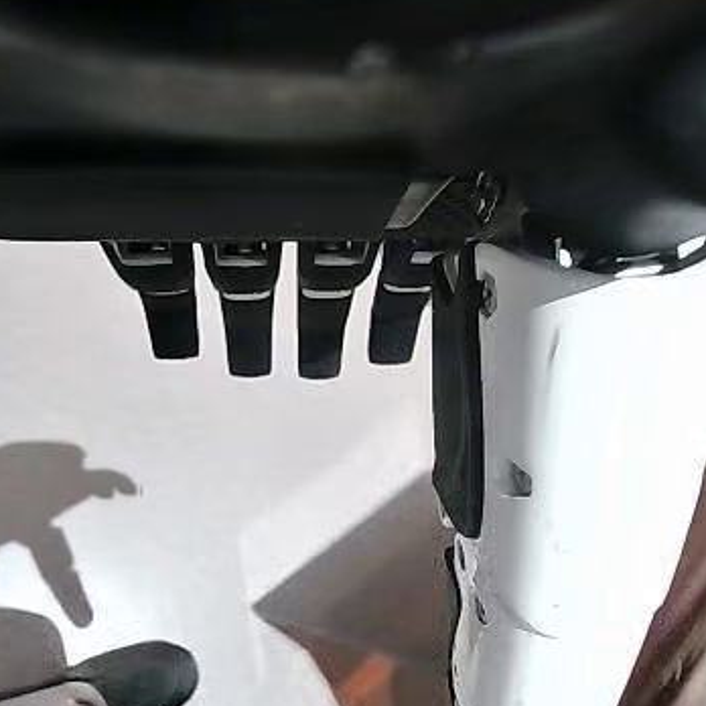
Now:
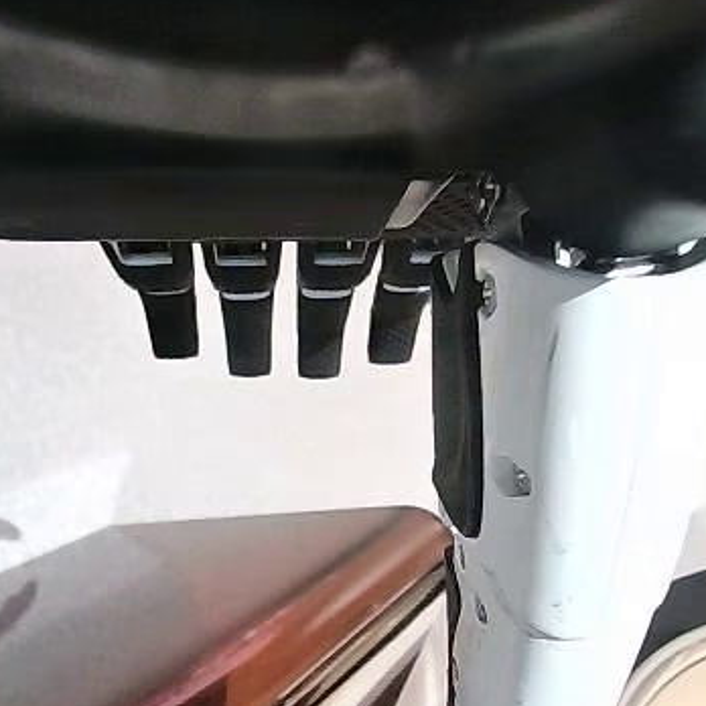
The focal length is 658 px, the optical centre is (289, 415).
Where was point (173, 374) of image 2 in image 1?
hidden
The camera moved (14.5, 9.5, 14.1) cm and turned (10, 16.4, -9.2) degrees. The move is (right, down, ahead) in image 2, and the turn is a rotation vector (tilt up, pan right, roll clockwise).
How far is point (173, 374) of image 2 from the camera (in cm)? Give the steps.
Same point in image 1: hidden, so can't triangulate
Depth ≈ 79.8 cm
